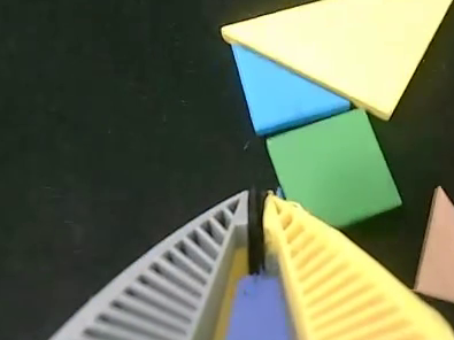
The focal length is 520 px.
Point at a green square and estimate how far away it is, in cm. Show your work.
Location: (331, 168)
Endpoints: (314, 122), (352, 223)
Size in pixels = √((352 - 314)² + (223 - 122)²) = 108 px
Actual size ≈ 3.5 cm
Distance = focal length × actual size / size in pixels = 520 × 3.5 / 108 = 16.9 cm
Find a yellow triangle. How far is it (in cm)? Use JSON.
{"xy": [359, 41], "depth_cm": 18.6}
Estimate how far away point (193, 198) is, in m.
0.180
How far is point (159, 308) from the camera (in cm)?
9.0
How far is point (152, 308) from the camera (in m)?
0.090
